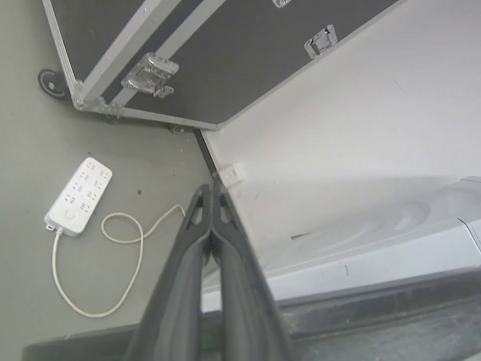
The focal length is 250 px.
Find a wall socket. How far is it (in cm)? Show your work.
Position in the image: (68, 215)
Edge pixels: (64, 189), (94, 209)
Span in the image = sqrt((94 - 64)**2 + (209 - 189)**2) = 36 px
True span ~ 9.7 cm
Distance = focal length * true span / span in the image = 250 * 9.7 / 36 = 67.4 cm
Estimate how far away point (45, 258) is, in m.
0.583
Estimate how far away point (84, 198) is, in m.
0.705
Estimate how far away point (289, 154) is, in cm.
110.0
